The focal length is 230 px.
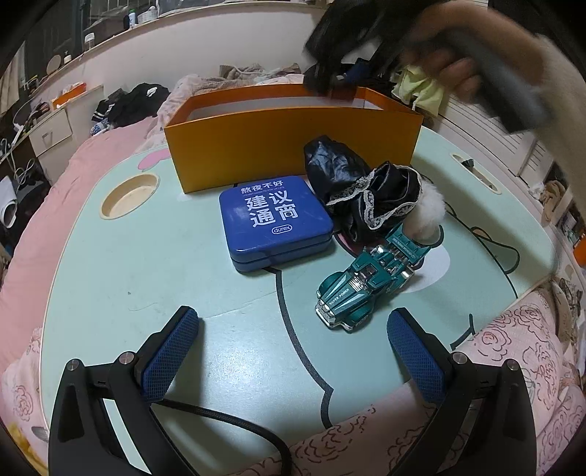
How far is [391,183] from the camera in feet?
0.41

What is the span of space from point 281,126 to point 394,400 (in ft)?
0.64

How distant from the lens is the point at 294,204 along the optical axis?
0.477 feet

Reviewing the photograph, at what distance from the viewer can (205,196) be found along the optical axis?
190 mm

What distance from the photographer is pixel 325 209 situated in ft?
0.48

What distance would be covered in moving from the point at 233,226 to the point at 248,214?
0.01 metres

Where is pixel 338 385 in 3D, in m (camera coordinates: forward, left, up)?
(0.096, -0.023, -0.070)

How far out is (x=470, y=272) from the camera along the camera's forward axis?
13.4 cm

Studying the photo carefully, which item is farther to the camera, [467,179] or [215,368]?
[467,179]

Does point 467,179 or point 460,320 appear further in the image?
point 467,179

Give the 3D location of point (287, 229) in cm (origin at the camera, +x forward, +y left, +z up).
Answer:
(13.2, 0.3, 0.9)

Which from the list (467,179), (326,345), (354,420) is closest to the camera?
(354,420)

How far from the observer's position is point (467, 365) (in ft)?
0.18

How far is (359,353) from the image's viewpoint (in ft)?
0.35

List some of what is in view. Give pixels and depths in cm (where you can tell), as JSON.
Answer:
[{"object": "teal toy car", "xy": [366, 282], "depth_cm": 11.0}, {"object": "blue tin", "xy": [275, 219], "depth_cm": 13.7}, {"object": "crumpled black bag", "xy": [329, 161], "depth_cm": 14.4}, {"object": "mint table", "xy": [146, 293], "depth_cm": 12.3}, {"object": "white pompom", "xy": [426, 216]}, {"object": "orange box", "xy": [293, 146], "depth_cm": 17.5}]

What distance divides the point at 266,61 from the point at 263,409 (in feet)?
4.21

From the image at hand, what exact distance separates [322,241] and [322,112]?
0.10 metres

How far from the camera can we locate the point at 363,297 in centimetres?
10.7
